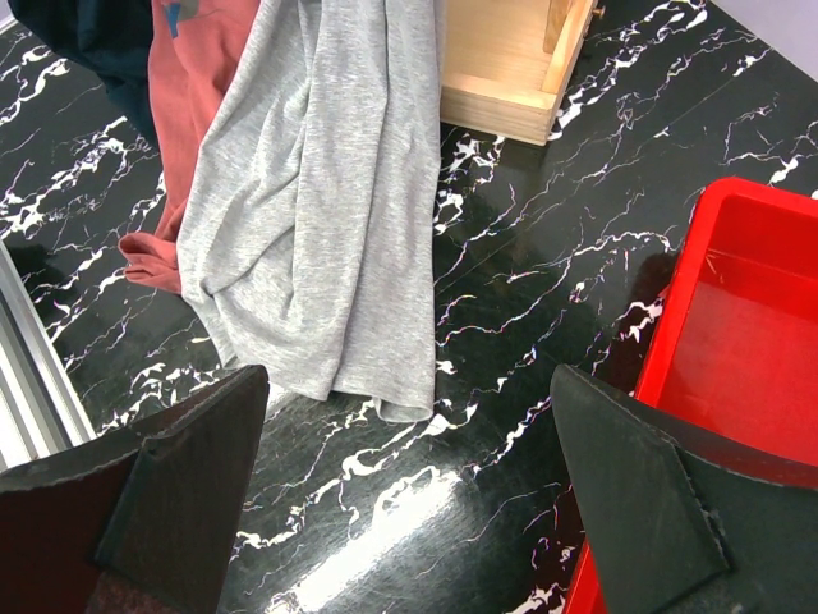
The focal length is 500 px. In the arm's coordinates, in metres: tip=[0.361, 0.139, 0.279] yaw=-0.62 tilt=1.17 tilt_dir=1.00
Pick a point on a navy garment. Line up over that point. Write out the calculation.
Navy garment: pixel (104, 35)
Going straight down, the gripper lands at: (450, 432)
Offset right in the picture ≈ -0.268 m
Offset up in the picture ≈ 0.311 m
Picture right, in the arm's axes = (cos(yaw), sin(yaw)) = (cos(-0.62), sin(-0.62)) = (0.814, -0.581)
Picture up, in the arm's axes = (-sin(yaw), cos(yaw)) = (0.581, 0.814)
Move = offset right * picture right + offset up * picture up = -0.268 * (0.814, -0.581) + 0.311 * (0.581, 0.814) = (-0.037, 0.409) m
Goal = tip + move = (0.361, 0.139) + (-0.037, 0.409) = (0.324, 0.548) m
Length of the move = sqrt((-0.037)^2 + 0.409^2) = 0.411 m
Already lined up (within 0.02 m)? 0.411 >= 0.02, so no
